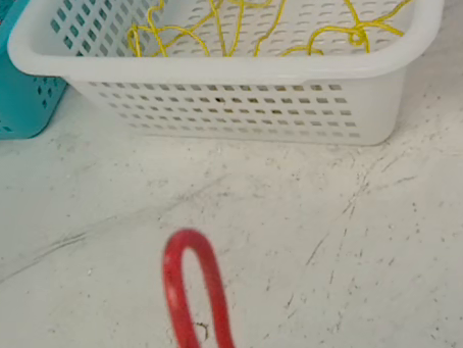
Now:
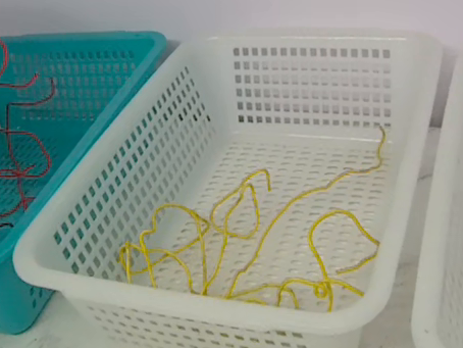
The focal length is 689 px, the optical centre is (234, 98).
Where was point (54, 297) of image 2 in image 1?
[64, 91]
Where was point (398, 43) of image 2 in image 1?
out of view
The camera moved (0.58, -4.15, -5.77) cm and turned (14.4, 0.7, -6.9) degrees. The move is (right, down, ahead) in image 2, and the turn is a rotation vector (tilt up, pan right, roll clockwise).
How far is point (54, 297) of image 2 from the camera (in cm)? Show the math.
Same point in image 1: (64, 91)
Lens distortion: small, but non-square pixels can throw off triangulation
Depth: about 59.4 cm
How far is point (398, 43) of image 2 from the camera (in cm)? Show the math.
Same point in image 1: out of view, so can't triangulate
Depth: about 65.0 cm
